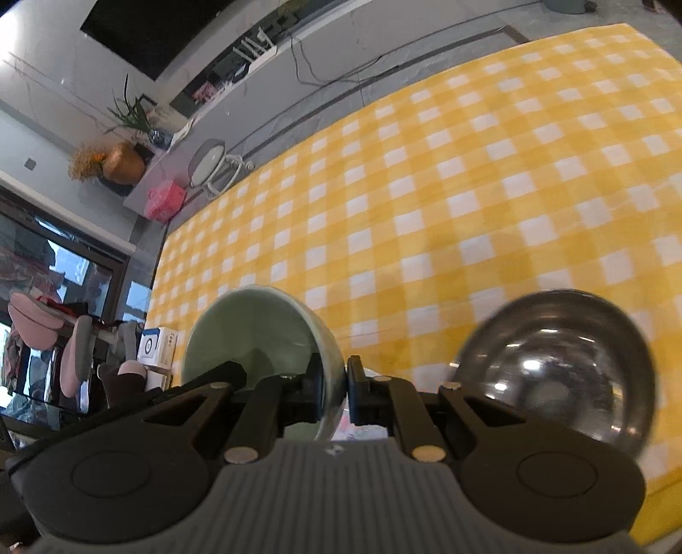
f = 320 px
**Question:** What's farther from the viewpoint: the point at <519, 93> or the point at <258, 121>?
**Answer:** The point at <258, 121>.

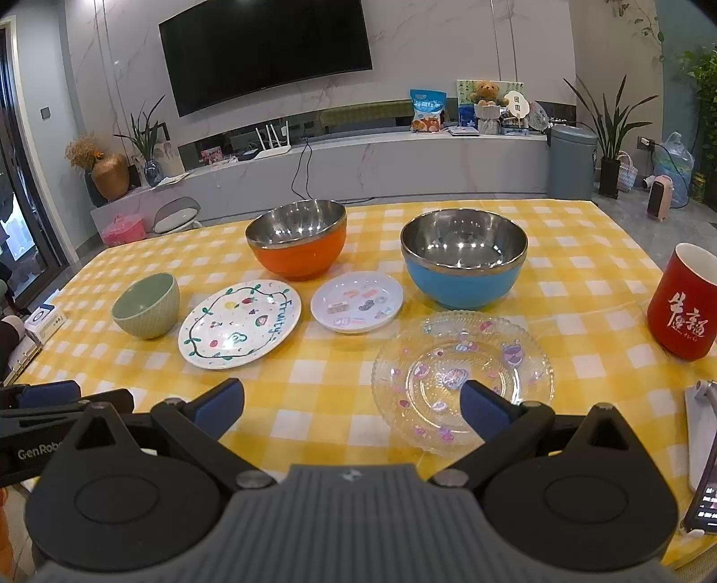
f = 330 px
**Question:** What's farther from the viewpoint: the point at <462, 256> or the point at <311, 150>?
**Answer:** The point at <311, 150>.

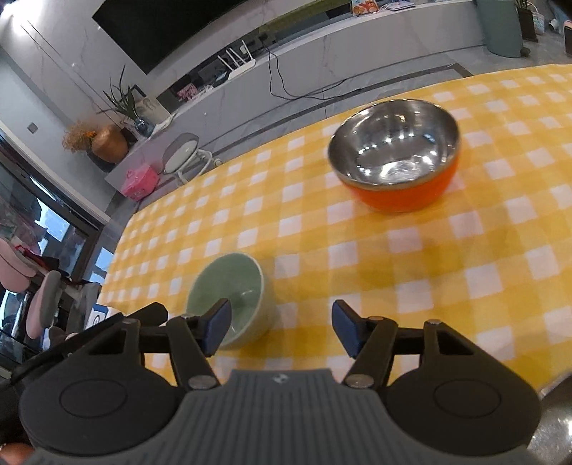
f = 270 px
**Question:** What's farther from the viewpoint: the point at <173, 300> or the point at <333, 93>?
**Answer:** The point at <333, 93>.

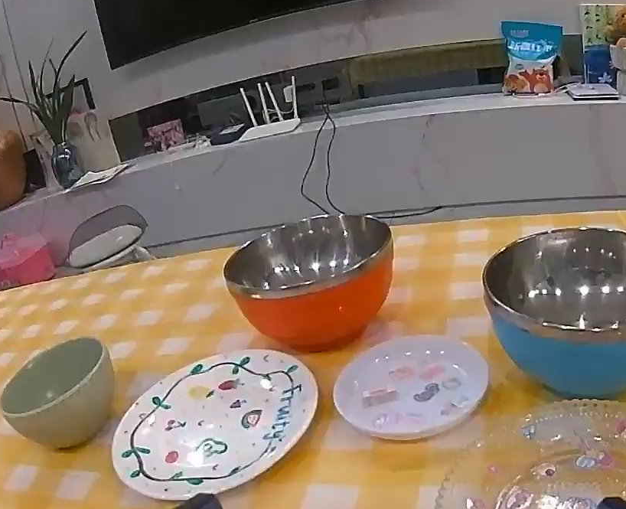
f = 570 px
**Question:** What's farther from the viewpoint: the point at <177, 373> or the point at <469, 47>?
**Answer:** The point at <469, 47>.

